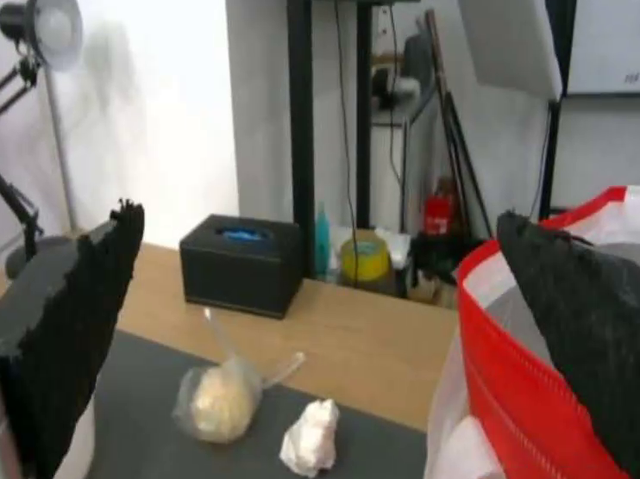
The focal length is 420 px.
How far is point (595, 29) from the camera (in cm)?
229.0
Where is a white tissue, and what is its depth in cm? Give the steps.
Pixel: (307, 453)
Opposite edges: (284, 435), (333, 439)
Size in pixels = sqrt((333 - 284)^2 + (439 - 435)^2) = 49 px
Physical size: about 5.8 cm
Depth = focal length * physical size / size in pixels = 420 * 5.8 / 49 = 49.7 cm
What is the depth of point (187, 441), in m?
0.535
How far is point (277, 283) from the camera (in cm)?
73.6
